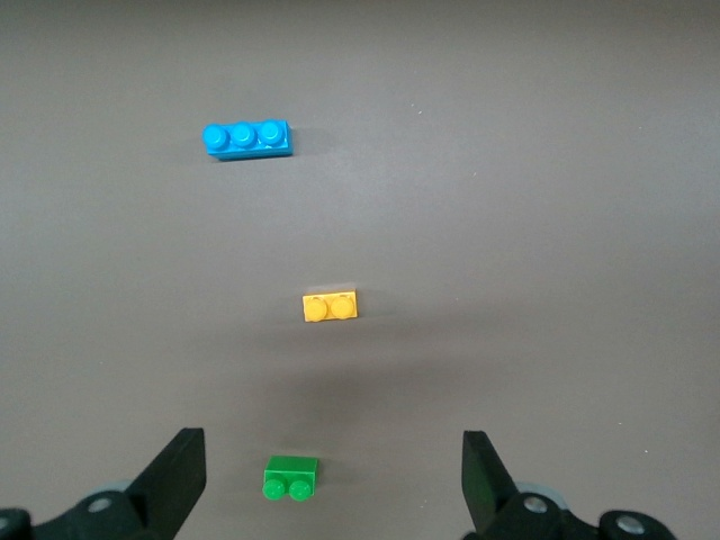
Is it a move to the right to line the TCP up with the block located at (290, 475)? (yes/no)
No.

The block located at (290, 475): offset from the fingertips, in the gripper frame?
Left: 8.0 cm, down: 21.7 cm, forward: 35.3 cm.

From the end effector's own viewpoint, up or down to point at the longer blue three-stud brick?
Up.

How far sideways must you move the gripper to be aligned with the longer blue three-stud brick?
Left: 12.5 cm.

